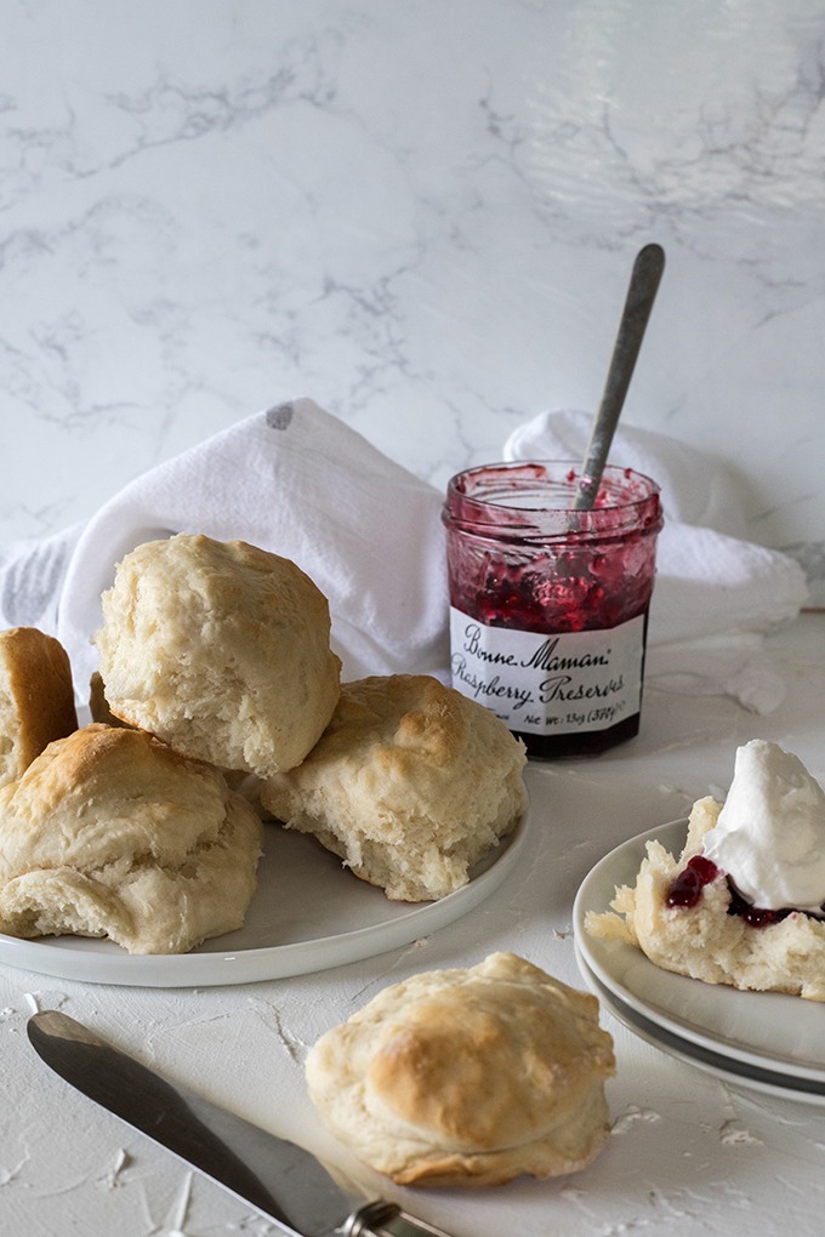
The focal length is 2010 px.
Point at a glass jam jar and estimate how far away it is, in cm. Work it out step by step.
Pixel: (552, 602)
Opposite edges: (536, 462), (569, 754)
Size in pixels = √((569 − 536)² + (754 − 462)²) = 294 px
True size ≈ 10.4 cm
Depth = focal length × true size ÷ size in pixels = 2010 × 10.4 ÷ 294 = 71.1 cm
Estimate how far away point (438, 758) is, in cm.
62.4
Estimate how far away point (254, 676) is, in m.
0.610
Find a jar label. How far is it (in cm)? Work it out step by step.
Pixel: (550, 673)
Opposite edges: (450, 663), (641, 683)
Size in pixels = √((641 − 450)² + (683 − 663)²) = 192 px
True size ≈ 6.8 cm
Depth = focal length × true size ÷ size in pixels = 2010 × 6.8 ÷ 192 = 71.2 cm
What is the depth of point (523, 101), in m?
0.806
